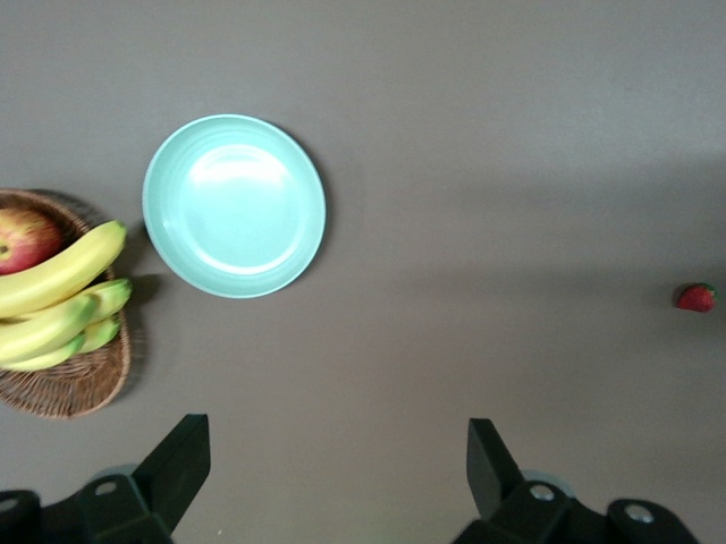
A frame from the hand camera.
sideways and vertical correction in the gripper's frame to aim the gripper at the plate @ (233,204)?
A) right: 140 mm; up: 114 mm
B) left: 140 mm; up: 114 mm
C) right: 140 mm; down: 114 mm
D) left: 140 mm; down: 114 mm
B)

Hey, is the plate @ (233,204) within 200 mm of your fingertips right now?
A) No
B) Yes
A)

